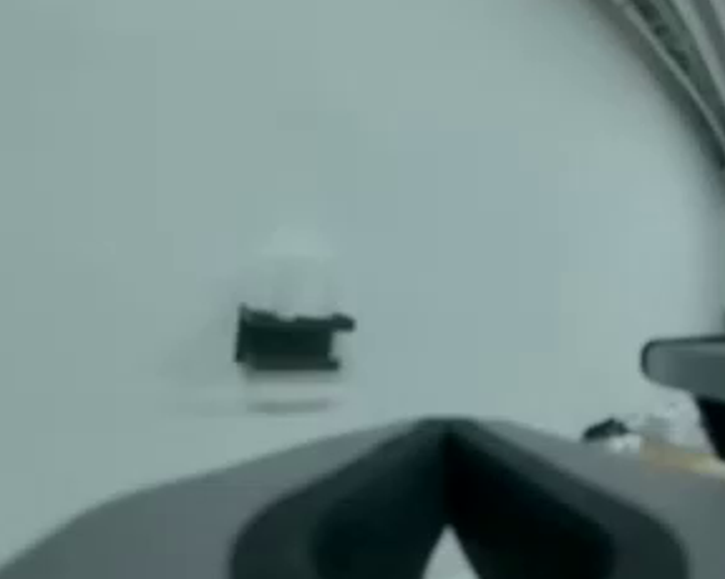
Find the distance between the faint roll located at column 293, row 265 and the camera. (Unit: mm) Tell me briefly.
Approximately 627 mm.

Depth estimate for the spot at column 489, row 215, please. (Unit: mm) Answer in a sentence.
The depth is 963 mm.

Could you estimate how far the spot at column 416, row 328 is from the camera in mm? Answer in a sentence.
I'd estimate 864 mm.

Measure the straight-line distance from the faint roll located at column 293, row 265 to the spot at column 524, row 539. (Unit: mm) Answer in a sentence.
That's roughly 582 mm.

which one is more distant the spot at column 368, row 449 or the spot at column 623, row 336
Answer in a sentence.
The spot at column 623, row 336 is more distant.

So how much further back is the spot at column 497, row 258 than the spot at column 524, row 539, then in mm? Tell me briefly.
916 mm more distance.

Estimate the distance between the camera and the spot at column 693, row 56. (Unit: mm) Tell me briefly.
1537 mm.

